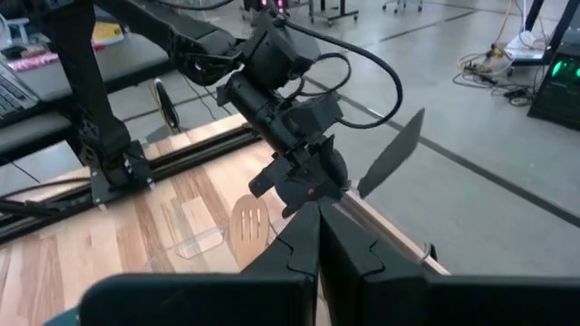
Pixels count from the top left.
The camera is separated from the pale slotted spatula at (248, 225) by 41.7 centimetres.
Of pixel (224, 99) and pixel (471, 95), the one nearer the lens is pixel (224, 99).
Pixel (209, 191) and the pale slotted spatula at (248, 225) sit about 25.3 centimetres from each other.
